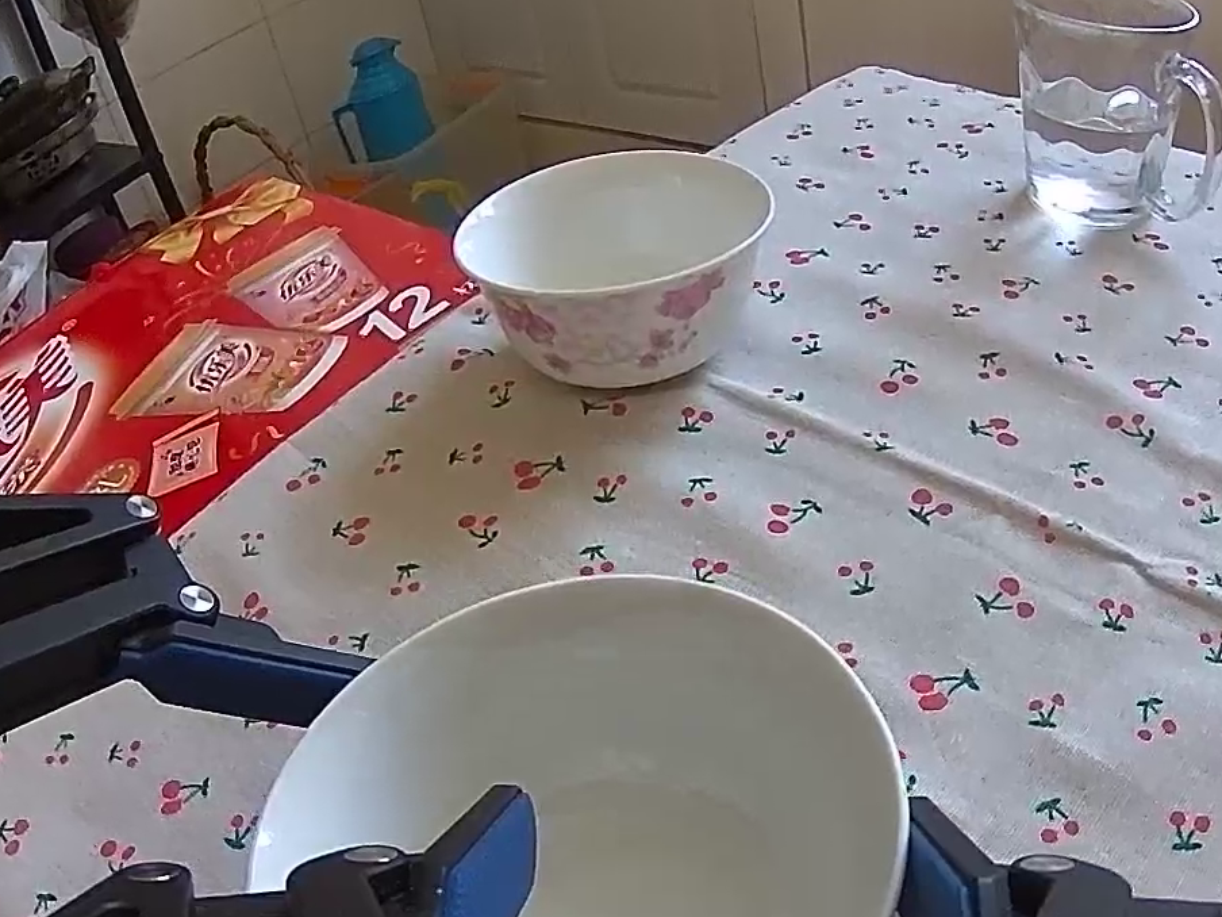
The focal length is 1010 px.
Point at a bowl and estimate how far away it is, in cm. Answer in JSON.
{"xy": [615, 321], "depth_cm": 30.6}
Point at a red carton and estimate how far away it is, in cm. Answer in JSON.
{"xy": [157, 382], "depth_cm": 46.4}
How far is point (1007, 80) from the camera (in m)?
1.115
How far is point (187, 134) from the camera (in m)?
1.408
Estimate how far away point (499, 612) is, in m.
0.170
